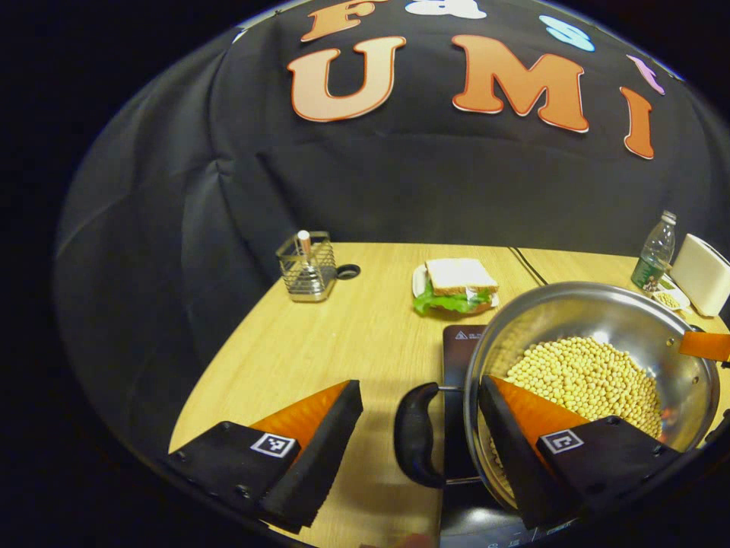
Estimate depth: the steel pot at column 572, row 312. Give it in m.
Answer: 0.170 m
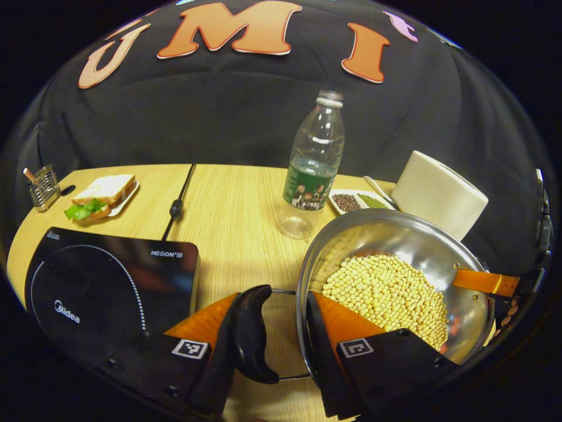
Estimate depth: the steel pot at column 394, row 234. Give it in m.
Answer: 0.181 m
